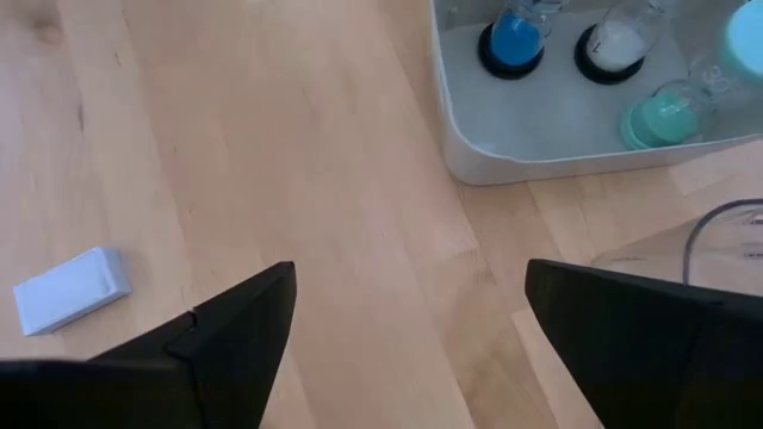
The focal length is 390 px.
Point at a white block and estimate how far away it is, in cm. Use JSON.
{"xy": [56, 297], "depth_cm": 24.8}
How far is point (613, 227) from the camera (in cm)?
25.9
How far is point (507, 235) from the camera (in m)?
0.260
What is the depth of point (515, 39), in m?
0.260
